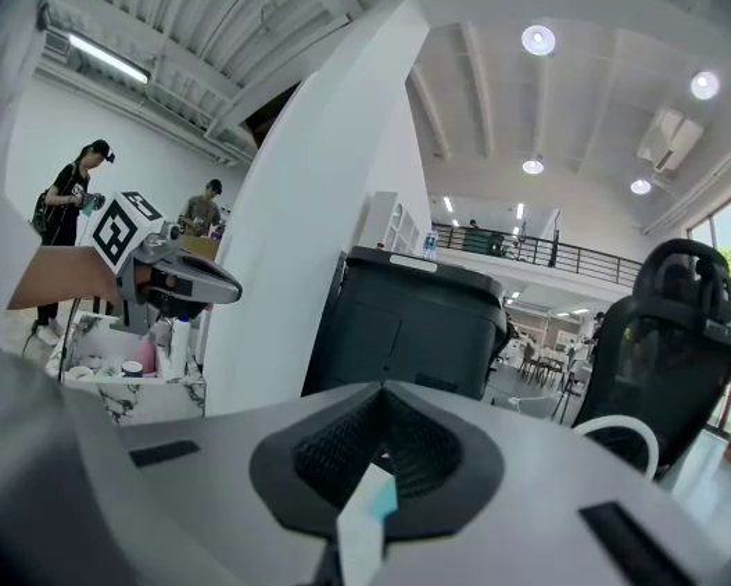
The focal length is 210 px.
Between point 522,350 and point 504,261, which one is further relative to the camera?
point 504,261

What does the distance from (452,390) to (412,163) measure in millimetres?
2661

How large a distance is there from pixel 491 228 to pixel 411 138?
14.187 feet

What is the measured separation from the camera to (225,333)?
496 millimetres

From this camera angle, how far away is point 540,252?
4.207 meters

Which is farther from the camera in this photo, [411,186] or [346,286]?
[411,186]

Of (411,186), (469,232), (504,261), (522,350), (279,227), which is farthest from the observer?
(469,232)

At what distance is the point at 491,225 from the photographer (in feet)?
17.097

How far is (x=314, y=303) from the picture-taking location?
0.611 metres

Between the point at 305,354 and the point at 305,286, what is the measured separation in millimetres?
219

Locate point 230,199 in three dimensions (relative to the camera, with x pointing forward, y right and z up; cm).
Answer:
(332.8, -251.4, 168.7)

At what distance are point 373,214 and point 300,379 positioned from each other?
1.729m

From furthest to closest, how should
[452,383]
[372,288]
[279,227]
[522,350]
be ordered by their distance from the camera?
[522,350] → [372,288] → [452,383] → [279,227]

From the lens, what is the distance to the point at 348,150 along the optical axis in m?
0.539

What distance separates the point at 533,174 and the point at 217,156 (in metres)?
6.967

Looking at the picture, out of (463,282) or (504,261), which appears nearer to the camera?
(463,282)

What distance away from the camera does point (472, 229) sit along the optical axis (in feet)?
17.084

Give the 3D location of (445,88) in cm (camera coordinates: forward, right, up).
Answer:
(298.6, 158.7, 418.5)

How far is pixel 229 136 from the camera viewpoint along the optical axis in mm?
2427

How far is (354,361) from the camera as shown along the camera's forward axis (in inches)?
25.13

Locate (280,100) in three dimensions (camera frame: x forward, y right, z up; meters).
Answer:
(1.578, -0.900, 1.925)

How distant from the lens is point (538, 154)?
352.7 centimetres

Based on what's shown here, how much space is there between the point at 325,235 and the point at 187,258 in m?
0.373
